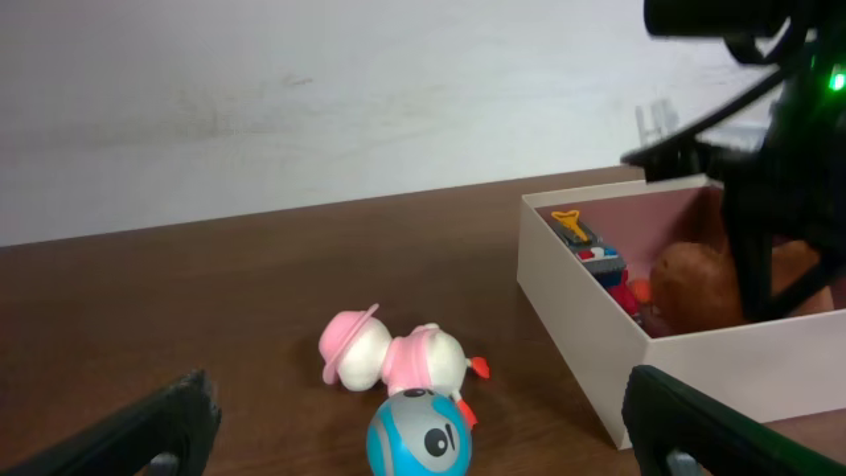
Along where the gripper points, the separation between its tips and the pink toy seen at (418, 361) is 0.149m.
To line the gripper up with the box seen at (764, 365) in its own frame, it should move 0.192m to the right and 0.097m down.
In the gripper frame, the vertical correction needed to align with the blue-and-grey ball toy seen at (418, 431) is 0.113m down.
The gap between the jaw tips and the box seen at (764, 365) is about 0.243m.
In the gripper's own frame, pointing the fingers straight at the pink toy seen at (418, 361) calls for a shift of 0.004m to the left and 0.126m down.
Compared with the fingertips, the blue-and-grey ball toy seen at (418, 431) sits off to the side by 0.003m to the left.
